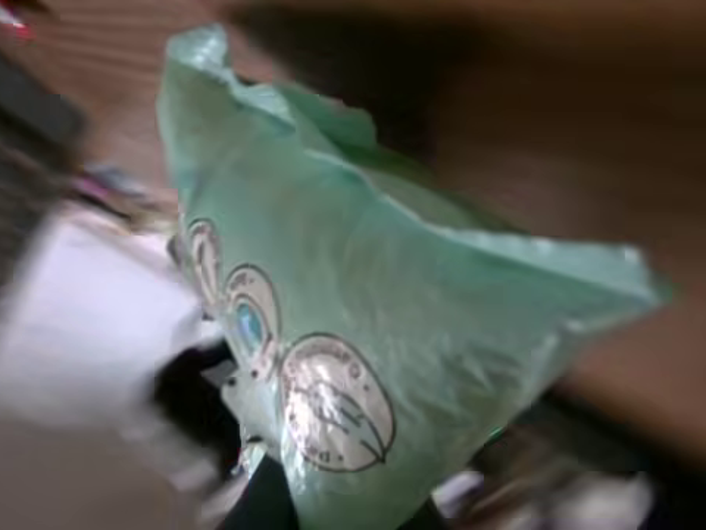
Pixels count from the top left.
<question>The surface at <180, 430> — depth? In cm, please. Tell me briefly.</question>
<answer>27.4 cm.</answer>
<question>What's the straight distance from the surface at <261, 289> over to the surface at <249, 268>? In cm, please. Tell me briefly.</question>
<answer>Somewhere around 0.4 cm.</answer>
<question>In terms of depth, which comes first from the camera: the surface at <36, 196> or the surface at <249, 268>? Answer in a sentence.</question>
<answer>The closer one is the surface at <249, 268>.</answer>
<question>What depth would a depth sensor at the camera report for the surface at <261, 289>? In cm, please. Answer in a sentence.</question>
<answer>It's roughly 7.0 cm from the lens.</answer>
<question>So how far away from us is the surface at <108, 80> in this picture? In cm, please. Tell me briefly.</question>
<answer>Close to 18.9 cm.</answer>
<question>What distance separates the surface at <361, 289> from the camera? In cm, please. Tell me briefly.</question>
<answer>About 6.2 cm.</answer>
<question>Any idea how far the surface at <361, 289> is from the surface at <108, 80>? In cm, please. Answer in a sentence.</question>
<answer>That's roughly 18.0 cm.</answer>
